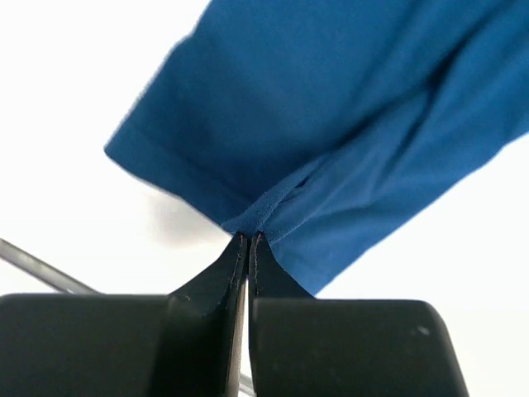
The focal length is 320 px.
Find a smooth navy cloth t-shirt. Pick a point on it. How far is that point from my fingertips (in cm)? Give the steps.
Where the fingertips would meet: pixel (251, 239), depth: about 14.9 cm
Smooth navy cloth t-shirt: pixel (347, 107), depth: about 18.6 cm
Ahead = object depth - fingertip depth = 18.6 - 14.9 = 3.7 cm
Right of the fingertips: about 5.4 cm
Down from the fingertips: about -7.1 cm
Straight-line distance = sqrt(ahead^2 + right^2 + down^2) = sqrt(3.7^2 + 5.4^2 + (-7.1)^2) = 9.7 cm
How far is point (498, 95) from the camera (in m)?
0.18
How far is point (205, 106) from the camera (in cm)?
18.4
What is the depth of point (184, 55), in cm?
17.0
